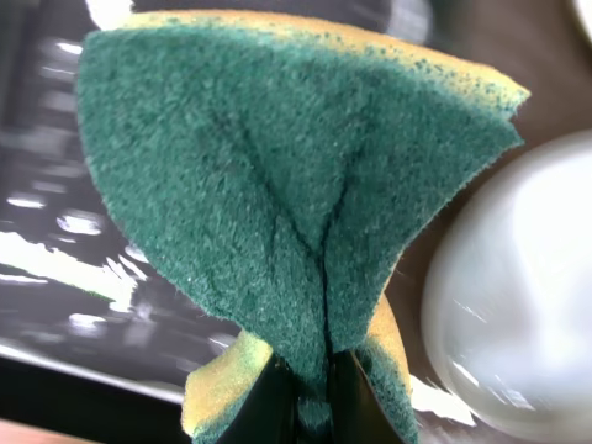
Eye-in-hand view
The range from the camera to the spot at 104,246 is 21 cm.
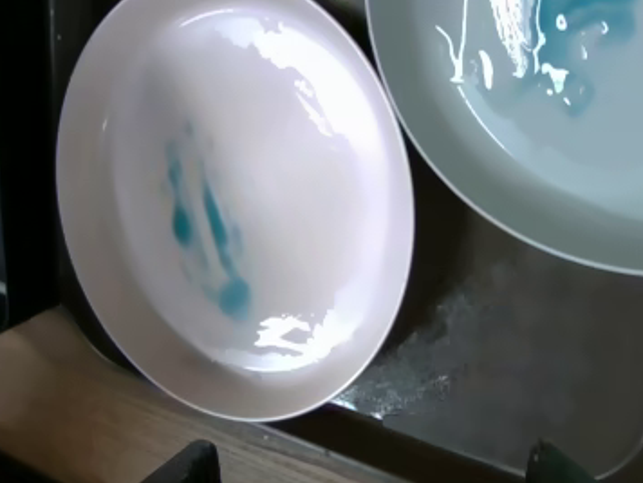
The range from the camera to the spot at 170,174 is 28 cm.
